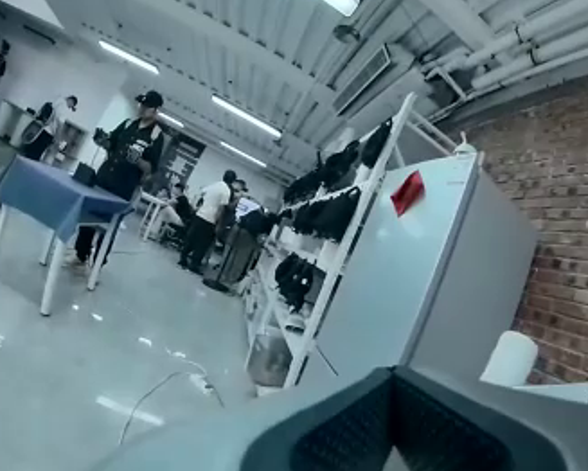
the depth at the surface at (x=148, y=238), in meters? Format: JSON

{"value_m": 5.39}

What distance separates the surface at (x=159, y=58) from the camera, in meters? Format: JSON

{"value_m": 4.53}

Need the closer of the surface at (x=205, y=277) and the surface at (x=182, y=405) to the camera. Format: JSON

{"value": "surface at (x=182, y=405)"}

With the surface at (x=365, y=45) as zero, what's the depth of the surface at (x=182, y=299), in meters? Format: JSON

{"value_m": 0.93}

